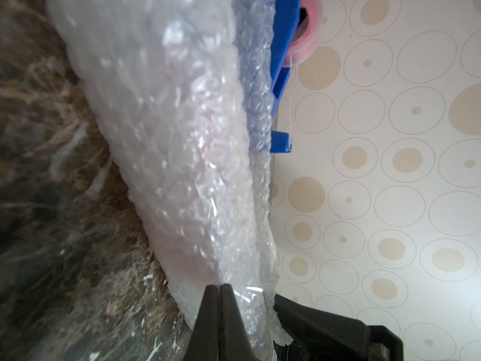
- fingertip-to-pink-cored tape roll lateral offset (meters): 0.07 right
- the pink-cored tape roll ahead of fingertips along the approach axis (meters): 0.11
